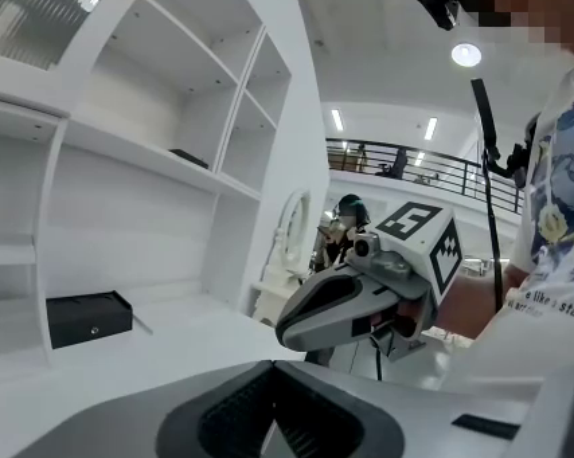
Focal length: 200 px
Question: At what distance from the camera does pixel (x=381, y=325) appear? [m] Leave out the unit.
Answer: 0.16

Question: Pixel (x=389, y=124) from pixel (x=265, y=247), distance? [m] Leave out the unit.
Answer: 4.96

Question: Pixel (x=426, y=187) — depth? [m] Leave out the unit.
Answer: 3.52

Question: What's nearer the camera in this picture, pixel (x=389, y=124) or pixel (x=265, y=247)?
Answer: pixel (x=265, y=247)

Question: Not the pixel distance, the real one: how far is pixel (x=381, y=325) from pixel (x=426, y=187)? [m] Leave out the unit.
Answer: 4.33

Question: Which of pixel (x=397, y=133) and pixel (x=289, y=108) is at the front, depth-wise?
Answer: pixel (x=289, y=108)

Question: How far is pixel (x=117, y=104) from pixel (x=289, y=108)? [m] Leave out the unit.
Answer: 1.17

Question: Please tell me the depth of pixel (x=117, y=104) as seen from the camera. [m] Leave out the unit.
Answer: 0.46

